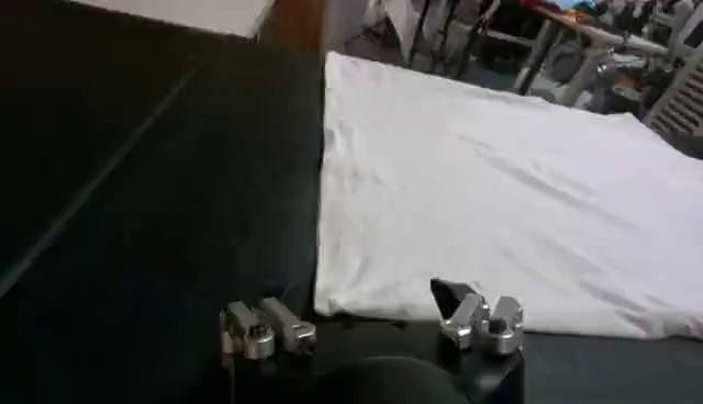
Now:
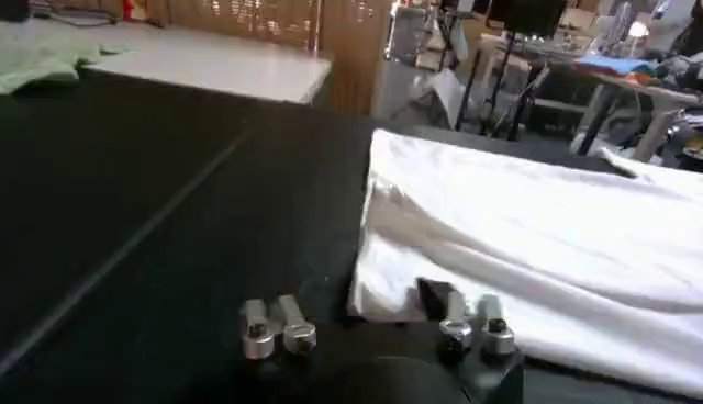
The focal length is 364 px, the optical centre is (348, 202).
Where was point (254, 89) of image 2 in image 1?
[196, 19]
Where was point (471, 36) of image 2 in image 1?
out of view
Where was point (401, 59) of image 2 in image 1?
out of view
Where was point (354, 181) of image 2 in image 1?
[299, 122]
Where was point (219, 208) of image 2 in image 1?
[175, 148]
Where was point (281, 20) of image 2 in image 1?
out of view
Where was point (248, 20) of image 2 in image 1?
out of view
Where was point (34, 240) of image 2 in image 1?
out of view
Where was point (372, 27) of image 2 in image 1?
out of view
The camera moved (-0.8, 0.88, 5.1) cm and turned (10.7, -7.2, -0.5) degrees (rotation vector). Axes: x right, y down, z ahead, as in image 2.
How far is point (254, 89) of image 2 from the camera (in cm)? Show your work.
Match in image 1: (196, 19)
Lens distortion: small
With the camera's turn undone = (196, 19) rotated by (-10.7, 7.2, 0.5) degrees = (257, 102)
Disparity in y = 102 − 89 = 13 px
Pixels from centre = 102 − 202 = -100 px
Depth = (focal length × move down − pixels from centre × move ahead) ÷ disparity = (364 × 0.88 − (-100) × 5.1) ÷ 13 = (320.32 − (-510)) ÷ 13 = 830.32 ÷ 13 = 63.9 cm
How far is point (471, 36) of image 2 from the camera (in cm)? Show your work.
Match in image 1: out of view, so can't triangulate
Estimated depth ≈ 385.4 cm
